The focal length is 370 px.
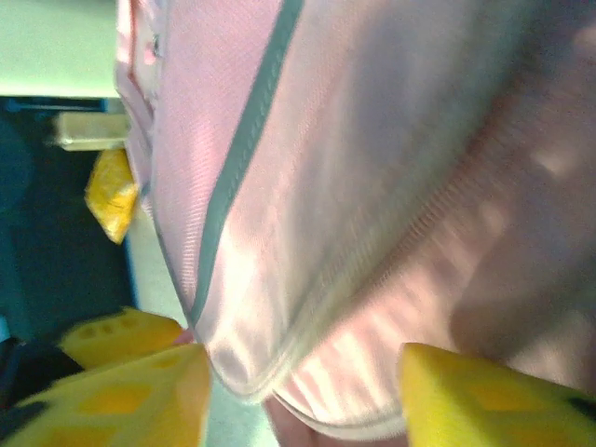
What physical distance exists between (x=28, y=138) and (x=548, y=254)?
0.759m

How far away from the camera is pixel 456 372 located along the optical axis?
7.2cm

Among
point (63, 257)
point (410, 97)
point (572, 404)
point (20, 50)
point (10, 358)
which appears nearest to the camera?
point (572, 404)

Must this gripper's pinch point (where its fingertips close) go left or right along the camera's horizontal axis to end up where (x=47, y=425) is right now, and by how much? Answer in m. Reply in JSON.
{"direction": "left", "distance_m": 0.042}

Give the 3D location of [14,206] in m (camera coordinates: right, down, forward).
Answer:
(-0.479, -0.035, 0.606)

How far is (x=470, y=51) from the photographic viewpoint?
0.072m

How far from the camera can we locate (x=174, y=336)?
22.1cm

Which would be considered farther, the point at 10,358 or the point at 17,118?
the point at 17,118

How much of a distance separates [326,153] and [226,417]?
1.309 feet

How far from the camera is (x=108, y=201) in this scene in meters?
0.536

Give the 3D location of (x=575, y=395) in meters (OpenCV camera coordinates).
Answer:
(0.049, 0.030, 0.063)

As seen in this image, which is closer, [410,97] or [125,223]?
[410,97]

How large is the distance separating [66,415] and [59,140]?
20.66 inches

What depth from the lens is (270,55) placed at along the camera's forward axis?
0.120m

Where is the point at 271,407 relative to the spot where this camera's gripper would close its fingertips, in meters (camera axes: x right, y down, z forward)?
(-0.016, 0.062, 0.102)

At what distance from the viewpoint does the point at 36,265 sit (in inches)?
24.82

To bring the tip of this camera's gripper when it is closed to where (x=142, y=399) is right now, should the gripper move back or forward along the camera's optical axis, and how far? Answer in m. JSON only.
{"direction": "back", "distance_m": 0.028}

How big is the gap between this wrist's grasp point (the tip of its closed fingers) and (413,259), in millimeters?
39

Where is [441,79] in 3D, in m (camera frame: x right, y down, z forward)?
(0.030, -0.031, 0.077)

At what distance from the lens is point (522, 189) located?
75 mm

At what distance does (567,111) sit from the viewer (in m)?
0.067

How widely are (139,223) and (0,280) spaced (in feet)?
0.872

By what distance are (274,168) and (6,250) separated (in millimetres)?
680

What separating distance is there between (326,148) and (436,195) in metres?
0.035

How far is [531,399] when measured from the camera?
0.212ft

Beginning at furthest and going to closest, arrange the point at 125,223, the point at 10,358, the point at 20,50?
the point at 125,223 > the point at 20,50 > the point at 10,358
